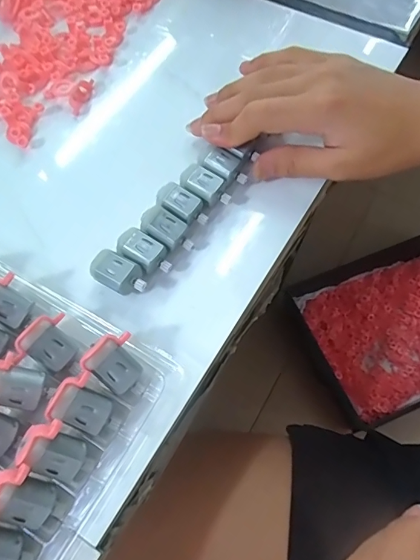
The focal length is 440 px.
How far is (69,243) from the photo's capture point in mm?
273

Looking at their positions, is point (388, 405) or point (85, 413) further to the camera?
point (388, 405)

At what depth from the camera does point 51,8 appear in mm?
374

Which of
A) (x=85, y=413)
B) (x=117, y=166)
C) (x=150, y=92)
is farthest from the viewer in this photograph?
(x=150, y=92)

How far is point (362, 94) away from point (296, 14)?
0.557ft

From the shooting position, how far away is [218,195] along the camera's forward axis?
0.905 ft

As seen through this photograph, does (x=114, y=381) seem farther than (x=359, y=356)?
No

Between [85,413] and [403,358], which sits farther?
[403,358]

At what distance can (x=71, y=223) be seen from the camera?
27.9 centimetres

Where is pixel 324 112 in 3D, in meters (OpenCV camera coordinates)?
(0.064, -0.094, 0.246)

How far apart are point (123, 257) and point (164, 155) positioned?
0.292ft

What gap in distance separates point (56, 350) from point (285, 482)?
0.722ft

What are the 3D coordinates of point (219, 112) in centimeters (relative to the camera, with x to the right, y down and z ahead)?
(0.6, -10.8, 28.6)

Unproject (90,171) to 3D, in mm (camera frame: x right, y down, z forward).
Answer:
(-81, -74, 299)

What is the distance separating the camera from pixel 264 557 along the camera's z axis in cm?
32.2

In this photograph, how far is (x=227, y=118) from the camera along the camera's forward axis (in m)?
0.28

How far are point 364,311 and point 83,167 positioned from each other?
0.91 meters

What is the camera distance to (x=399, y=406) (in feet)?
3.19

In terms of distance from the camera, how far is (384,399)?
38.59 inches

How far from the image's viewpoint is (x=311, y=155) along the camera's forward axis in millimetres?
273

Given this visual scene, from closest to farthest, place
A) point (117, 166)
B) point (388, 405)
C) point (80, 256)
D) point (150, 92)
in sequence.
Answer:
point (80, 256) → point (117, 166) → point (150, 92) → point (388, 405)

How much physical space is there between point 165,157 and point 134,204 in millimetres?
46
